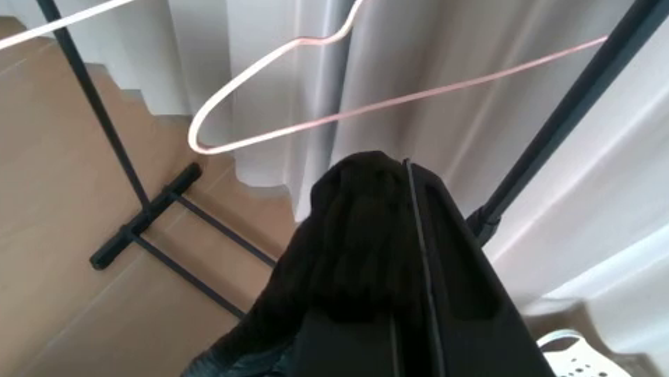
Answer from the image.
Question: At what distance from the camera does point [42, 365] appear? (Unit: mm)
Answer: It's about 1018 millimeters away.

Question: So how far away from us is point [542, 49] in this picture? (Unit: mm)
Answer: Roughly 585 millimeters.

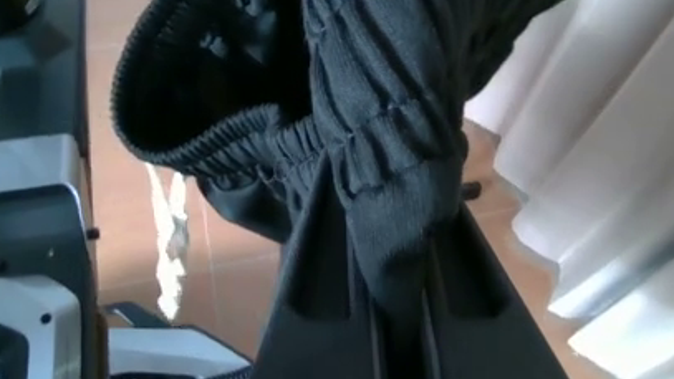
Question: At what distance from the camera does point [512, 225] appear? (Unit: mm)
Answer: It's about 1301 millimeters away.

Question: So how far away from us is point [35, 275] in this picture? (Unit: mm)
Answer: Roughly 388 millimeters.

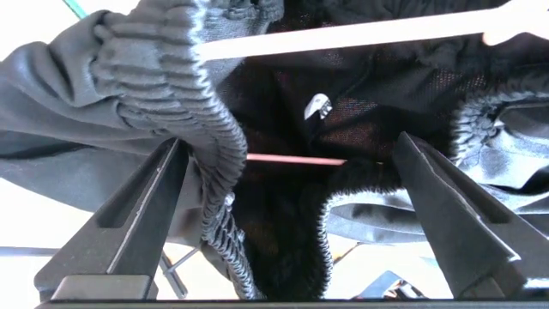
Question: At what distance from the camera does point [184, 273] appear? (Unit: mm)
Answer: It's about 1116 millimeters away.

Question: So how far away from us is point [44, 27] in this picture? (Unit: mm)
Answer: Roughly 548 millimeters.

